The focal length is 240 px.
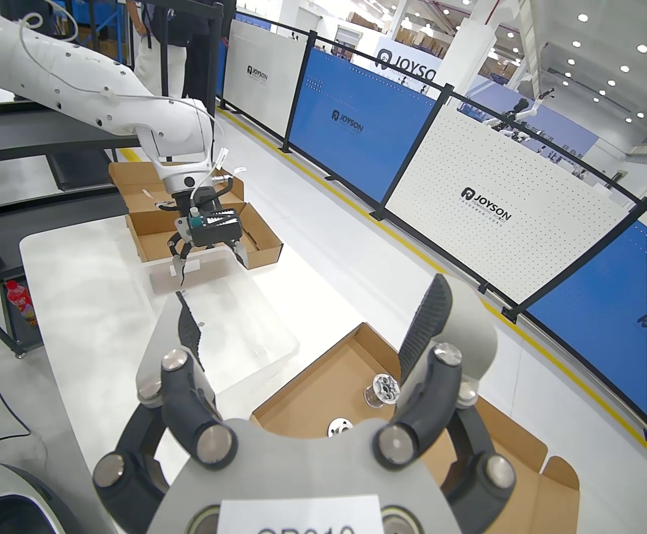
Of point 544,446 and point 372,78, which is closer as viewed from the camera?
point 544,446

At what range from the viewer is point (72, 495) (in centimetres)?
62.3

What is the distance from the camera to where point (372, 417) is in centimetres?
47.6

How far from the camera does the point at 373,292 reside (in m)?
1.579

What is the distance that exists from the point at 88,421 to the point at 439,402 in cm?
50.2

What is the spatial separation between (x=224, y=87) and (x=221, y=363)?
369.5 cm

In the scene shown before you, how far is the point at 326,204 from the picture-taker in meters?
2.182

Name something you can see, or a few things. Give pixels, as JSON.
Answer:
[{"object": "red bottle", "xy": [17, 303]}]

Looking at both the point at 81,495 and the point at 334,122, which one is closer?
the point at 81,495

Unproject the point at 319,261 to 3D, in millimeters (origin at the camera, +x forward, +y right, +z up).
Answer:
(1636, 22, 41)

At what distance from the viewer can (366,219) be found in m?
2.188

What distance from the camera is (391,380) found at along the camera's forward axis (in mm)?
487

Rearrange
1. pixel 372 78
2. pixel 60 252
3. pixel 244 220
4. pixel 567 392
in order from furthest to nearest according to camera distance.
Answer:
pixel 372 78 → pixel 567 392 → pixel 244 220 → pixel 60 252

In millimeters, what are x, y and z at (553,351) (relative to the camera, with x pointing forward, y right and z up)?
(1674, 1729, -587)

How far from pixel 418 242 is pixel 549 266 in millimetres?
937

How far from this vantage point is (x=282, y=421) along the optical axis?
1.387 ft

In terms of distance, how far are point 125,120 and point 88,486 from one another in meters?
0.989

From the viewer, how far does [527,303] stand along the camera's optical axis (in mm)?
1651
